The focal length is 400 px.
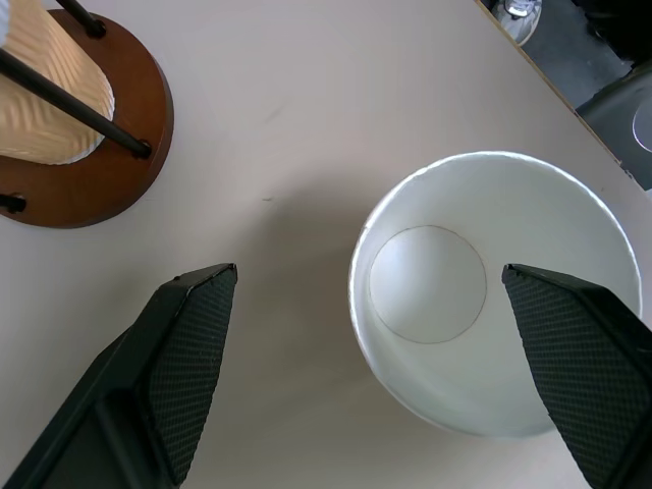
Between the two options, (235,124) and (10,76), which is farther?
(235,124)

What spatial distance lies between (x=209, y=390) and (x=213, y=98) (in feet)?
0.524

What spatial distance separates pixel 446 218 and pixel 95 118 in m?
0.146

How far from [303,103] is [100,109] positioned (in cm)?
9.4

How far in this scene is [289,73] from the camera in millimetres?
204

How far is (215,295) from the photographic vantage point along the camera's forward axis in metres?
0.089

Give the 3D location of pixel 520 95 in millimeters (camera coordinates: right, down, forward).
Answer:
(102, -80, 210)

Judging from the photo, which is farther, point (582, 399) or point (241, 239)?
point (241, 239)

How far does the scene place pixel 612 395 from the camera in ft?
0.214

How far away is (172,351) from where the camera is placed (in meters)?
0.066

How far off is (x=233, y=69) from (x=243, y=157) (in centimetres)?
4.7

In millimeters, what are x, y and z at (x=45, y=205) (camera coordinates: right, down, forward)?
(-132, -20, 187)

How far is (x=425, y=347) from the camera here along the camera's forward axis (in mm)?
176

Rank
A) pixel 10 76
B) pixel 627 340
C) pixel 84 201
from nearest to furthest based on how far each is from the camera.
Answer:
pixel 627 340 < pixel 10 76 < pixel 84 201

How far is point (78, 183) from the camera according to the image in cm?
18.7

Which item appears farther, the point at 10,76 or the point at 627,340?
the point at 10,76

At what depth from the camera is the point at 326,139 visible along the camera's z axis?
0.652 ft

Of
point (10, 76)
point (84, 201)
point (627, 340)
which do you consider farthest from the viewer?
point (84, 201)

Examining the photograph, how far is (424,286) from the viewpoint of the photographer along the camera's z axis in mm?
189

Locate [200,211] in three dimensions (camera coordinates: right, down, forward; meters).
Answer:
(-0.061, -0.017, 0.194)

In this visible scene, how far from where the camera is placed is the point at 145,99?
0.193 metres

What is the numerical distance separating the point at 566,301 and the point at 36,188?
0.712ft

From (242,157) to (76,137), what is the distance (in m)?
0.072
